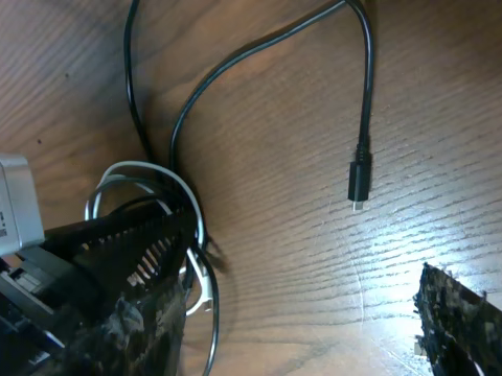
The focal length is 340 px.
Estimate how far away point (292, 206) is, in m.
0.216
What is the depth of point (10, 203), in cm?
15.1
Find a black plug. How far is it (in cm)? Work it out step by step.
Pixel: (360, 166)
Edges: (358, 209), (362, 144)
Size in the image = √((362 - 358)² + (209 - 144)²) = 65 px
Actual size ≈ 3.8 cm
Distance from the camera = focal length × actual size / size in the image = 340 × 3.8 / 65 = 19.9 cm
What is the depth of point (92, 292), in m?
0.164
